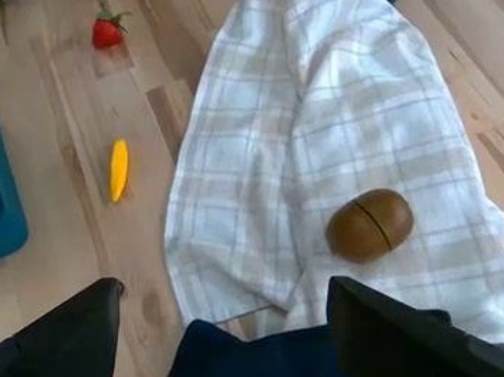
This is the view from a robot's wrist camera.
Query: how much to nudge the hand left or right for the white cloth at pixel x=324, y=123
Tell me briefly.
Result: Looks like 11.7 centimeters to the right.
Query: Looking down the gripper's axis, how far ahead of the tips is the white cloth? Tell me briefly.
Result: It's 33.5 centimeters.
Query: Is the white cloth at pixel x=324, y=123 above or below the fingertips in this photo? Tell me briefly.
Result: The white cloth at pixel x=324, y=123 appears above the fingertips in the photo.
